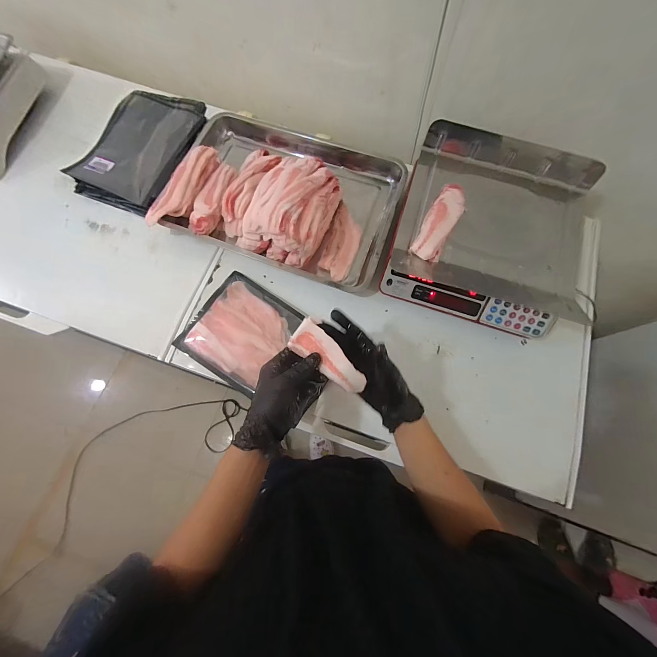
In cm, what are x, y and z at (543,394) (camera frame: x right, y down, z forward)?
(43.4, 13.2, 60.4)

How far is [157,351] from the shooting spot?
60.6cm

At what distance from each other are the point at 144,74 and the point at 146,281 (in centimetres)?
66.6

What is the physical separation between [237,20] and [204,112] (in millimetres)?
206

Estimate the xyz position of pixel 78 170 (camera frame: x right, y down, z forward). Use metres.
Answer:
(-0.572, -0.361, 0.687)

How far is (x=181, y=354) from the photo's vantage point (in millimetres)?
604

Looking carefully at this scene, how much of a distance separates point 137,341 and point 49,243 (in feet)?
1.012

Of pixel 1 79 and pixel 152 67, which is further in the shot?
pixel 152 67

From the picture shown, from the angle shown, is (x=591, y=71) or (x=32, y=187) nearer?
(x=591, y=71)

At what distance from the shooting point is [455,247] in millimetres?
569

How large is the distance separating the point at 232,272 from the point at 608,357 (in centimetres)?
126.6

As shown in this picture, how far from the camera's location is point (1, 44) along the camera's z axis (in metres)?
0.657

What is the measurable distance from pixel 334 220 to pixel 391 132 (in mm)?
268

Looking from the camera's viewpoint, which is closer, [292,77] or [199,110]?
[292,77]

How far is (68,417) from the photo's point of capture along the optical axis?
1.502 meters

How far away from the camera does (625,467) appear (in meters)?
0.958

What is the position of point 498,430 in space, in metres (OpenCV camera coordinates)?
(0.323, 0.194, 0.571)

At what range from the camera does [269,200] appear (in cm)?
56.9

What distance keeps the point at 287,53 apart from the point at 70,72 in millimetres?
578

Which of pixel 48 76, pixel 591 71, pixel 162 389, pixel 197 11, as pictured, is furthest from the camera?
pixel 162 389

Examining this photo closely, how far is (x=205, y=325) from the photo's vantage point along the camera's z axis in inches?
23.83

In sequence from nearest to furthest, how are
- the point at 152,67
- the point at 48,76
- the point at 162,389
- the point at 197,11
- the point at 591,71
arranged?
the point at 591,71
the point at 197,11
the point at 48,76
the point at 152,67
the point at 162,389

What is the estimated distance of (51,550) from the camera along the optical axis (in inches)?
51.19
